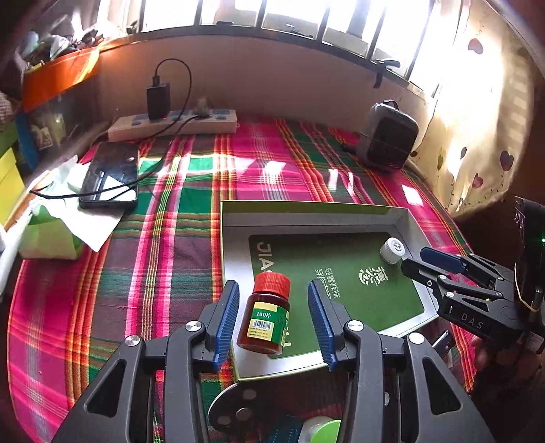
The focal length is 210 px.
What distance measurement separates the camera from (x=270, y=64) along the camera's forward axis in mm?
360

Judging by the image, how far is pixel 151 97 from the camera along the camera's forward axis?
27.2 centimetres

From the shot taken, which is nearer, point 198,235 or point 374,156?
point 198,235

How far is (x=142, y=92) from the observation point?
0.342 m

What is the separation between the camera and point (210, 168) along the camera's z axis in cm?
26.7

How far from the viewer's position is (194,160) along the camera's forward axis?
27.7 cm

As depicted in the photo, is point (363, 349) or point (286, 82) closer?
point (363, 349)

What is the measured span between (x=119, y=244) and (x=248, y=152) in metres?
0.233

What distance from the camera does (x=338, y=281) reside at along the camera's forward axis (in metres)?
0.192

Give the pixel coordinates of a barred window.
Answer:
(290, 20)

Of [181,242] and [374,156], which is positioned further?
[374,156]

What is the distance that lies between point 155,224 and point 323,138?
39.0 centimetres

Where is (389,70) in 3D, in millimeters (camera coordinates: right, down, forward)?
(327, -448, 381)

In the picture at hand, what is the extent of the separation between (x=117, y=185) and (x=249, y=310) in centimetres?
20.8

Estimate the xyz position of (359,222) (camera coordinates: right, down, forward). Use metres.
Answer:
(0.107, -0.011, 0.243)

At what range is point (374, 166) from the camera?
14.76 inches

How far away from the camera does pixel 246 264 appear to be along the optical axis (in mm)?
186

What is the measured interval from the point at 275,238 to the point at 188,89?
16.29 inches

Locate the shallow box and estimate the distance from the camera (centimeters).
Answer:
[306, 212], 21.3 centimeters
